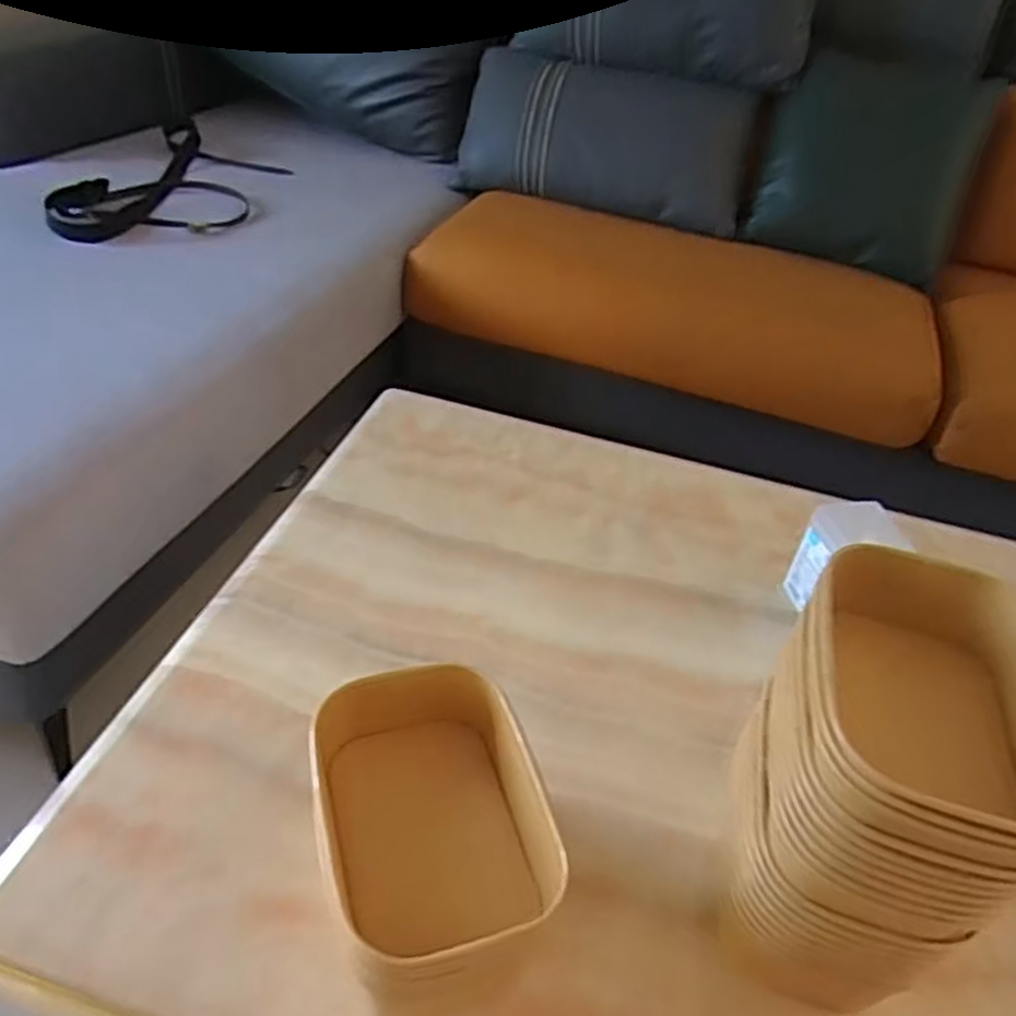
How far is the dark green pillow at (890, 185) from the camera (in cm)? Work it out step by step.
Edges: (942, 65), (883, 276)
Real span ≈ 41.1 cm
Span in pixels = √((942 - 883)² + (276 - 65)²) = 219 px
Focal length ≈ 790 px
Depth = focal length · real span / span in pixels = 790 · 41.1 / 219 = 148.3 cm
